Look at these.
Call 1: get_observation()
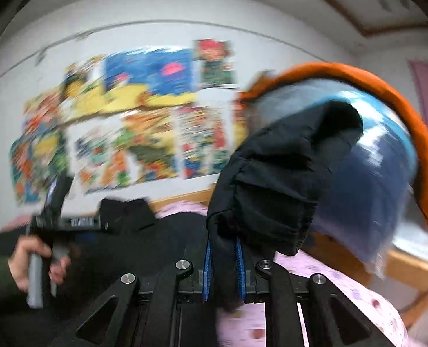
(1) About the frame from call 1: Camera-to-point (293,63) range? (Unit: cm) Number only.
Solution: 109.6
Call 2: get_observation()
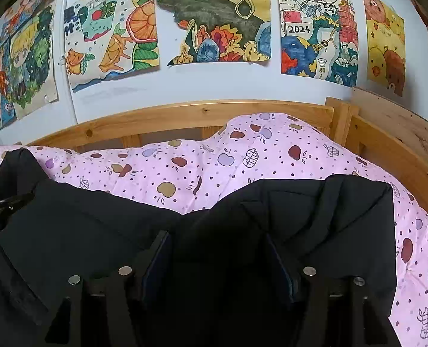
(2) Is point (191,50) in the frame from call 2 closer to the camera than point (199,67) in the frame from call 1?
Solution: Yep
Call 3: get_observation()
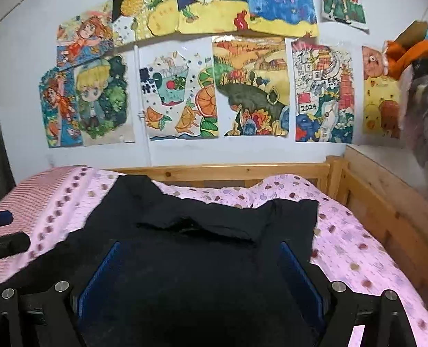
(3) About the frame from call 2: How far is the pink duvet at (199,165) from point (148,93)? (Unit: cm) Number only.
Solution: 30.6
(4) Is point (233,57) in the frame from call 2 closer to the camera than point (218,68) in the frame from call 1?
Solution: Yep
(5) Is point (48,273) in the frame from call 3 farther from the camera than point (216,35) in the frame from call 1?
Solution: Nope
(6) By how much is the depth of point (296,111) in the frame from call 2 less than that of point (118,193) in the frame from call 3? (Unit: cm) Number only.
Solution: 12.0
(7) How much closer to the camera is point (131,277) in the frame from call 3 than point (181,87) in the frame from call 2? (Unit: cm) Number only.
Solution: 12.7
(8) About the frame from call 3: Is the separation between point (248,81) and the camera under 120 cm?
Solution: Yep
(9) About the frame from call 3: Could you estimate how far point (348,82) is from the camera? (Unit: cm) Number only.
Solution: 63.5
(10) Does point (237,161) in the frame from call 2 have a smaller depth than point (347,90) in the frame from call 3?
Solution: Yep
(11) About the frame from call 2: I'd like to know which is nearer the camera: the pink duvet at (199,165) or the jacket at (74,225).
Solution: jacket
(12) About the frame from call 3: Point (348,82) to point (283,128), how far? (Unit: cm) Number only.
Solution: 33.9
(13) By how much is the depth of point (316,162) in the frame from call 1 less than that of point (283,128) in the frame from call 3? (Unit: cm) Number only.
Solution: 65.0
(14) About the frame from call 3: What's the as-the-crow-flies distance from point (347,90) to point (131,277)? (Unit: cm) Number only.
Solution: 87.1
